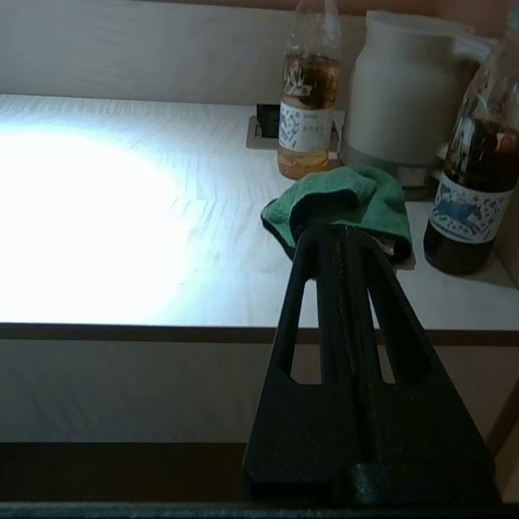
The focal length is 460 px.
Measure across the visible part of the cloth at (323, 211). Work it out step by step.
True size ≈ 14.8 cm
Edge pixels: (263, 209), (406, 215)
Apparent size = sqrt((406 - 263)^2 + (215 - 209)^2) = 143 px
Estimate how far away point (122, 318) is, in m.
0.372
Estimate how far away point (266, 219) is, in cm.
48.0
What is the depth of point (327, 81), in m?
0.516
